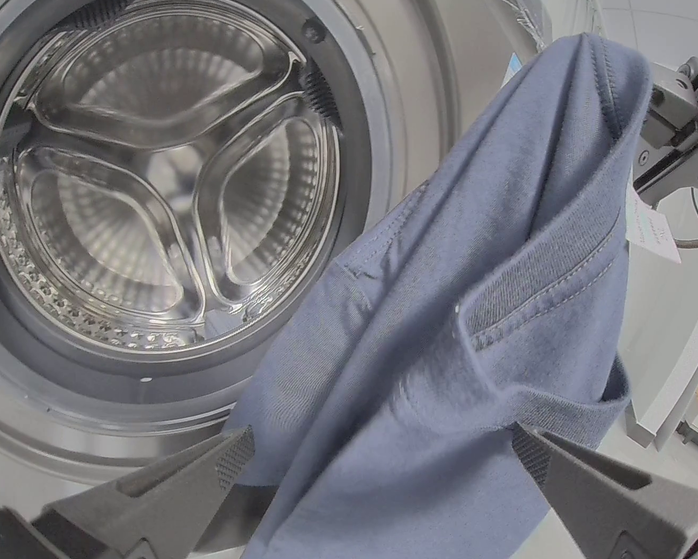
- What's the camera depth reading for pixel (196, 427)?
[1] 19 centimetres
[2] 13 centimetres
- [1]
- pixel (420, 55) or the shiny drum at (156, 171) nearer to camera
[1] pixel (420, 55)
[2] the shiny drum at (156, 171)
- [1]
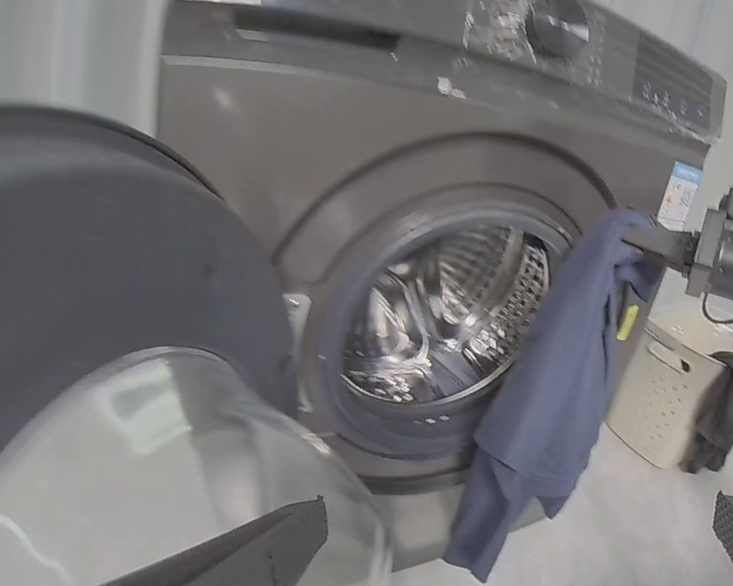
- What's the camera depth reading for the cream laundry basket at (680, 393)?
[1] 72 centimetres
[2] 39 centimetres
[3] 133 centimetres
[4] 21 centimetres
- [1]
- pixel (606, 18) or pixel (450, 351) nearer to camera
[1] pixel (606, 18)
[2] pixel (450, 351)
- [1]
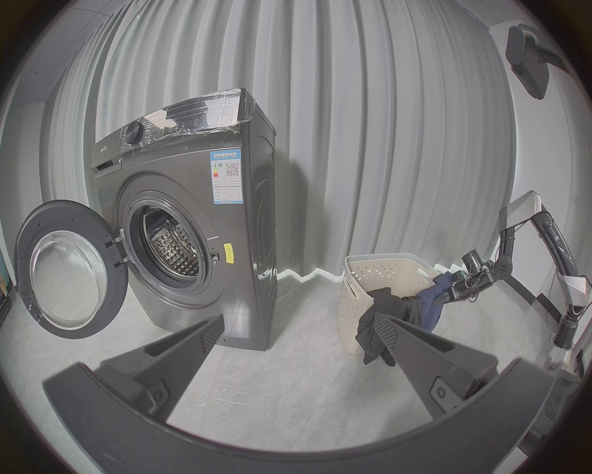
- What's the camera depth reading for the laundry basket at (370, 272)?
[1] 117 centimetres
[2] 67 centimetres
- [2]
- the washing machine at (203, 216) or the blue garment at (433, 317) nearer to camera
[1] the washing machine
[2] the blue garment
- [1]
